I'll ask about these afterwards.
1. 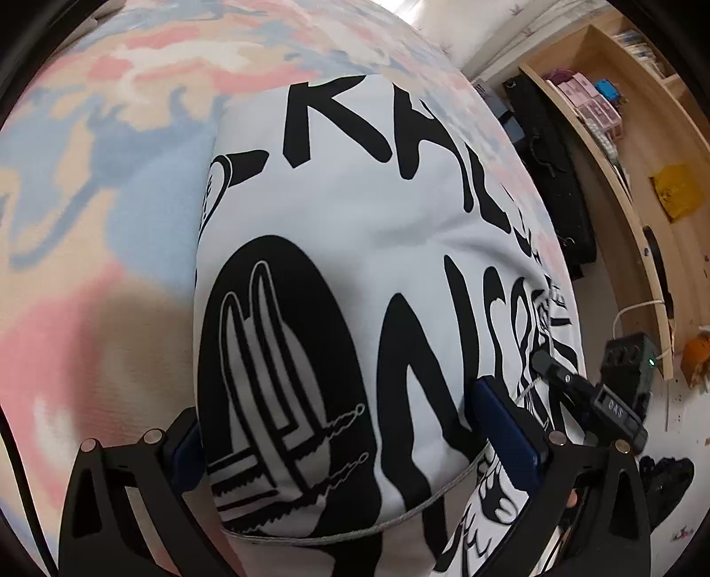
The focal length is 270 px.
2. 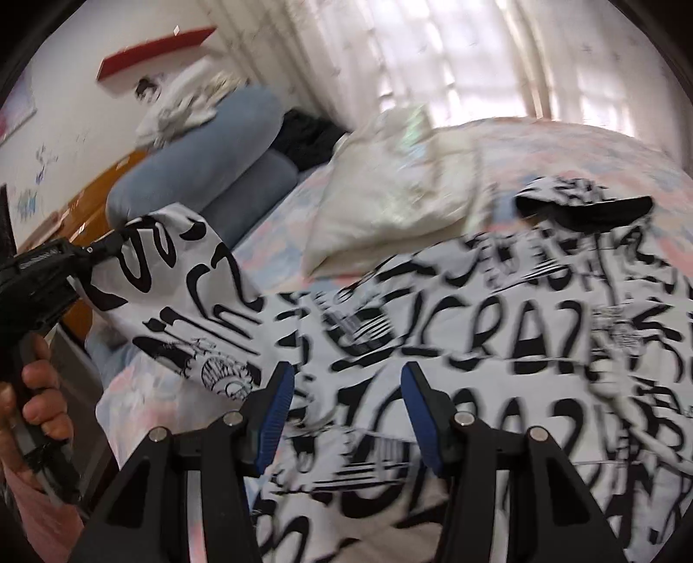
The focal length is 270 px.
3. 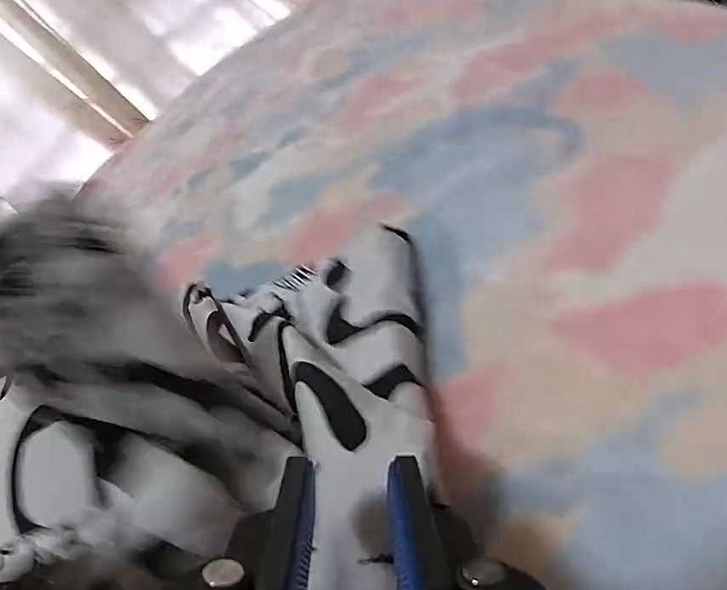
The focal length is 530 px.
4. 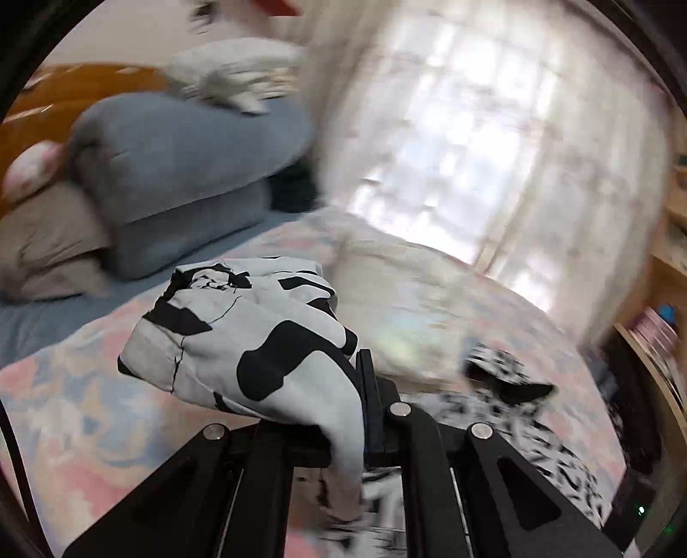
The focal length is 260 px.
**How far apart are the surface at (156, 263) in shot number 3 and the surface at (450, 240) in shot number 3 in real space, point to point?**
Approx. 34.0 centimetres.

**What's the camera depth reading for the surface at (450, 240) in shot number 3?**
Approx. 26.1 centimetres.

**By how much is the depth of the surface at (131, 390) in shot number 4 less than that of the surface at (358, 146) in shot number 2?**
16.2 centimetres.

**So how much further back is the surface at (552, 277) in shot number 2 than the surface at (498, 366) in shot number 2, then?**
Approx. 3.6 centimetres.

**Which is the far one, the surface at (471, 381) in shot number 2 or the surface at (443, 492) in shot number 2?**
The surface at (471, 381) in shot number 2.

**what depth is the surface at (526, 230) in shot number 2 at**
Approx. 30.7 centimetres.

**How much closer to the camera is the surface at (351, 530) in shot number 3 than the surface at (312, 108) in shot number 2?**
98.9 centimetres.

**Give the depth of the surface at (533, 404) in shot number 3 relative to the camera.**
Approx. 17.4 centimetres.

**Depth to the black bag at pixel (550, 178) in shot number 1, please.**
Approx. 63.5 centimetres.

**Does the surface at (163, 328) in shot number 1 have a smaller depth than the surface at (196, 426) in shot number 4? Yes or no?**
Yes.

